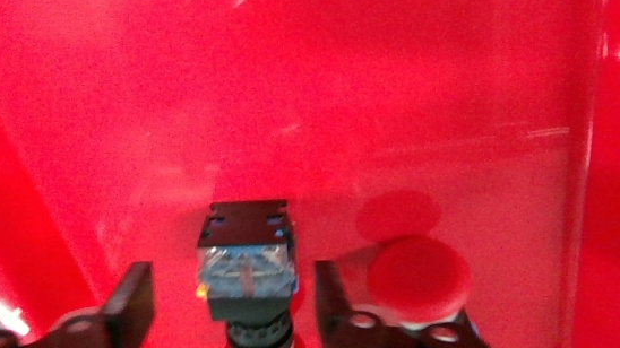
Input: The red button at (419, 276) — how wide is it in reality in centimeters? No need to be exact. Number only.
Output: 4
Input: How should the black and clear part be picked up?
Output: Grip it gently by its sides so the clear plastic section isn't crushed.
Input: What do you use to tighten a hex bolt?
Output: A wrench
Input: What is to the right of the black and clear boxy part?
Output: A round red knob-like object
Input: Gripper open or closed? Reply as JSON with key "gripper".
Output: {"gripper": "open"}
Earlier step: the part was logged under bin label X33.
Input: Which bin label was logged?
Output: The part was logged under bin label X33.
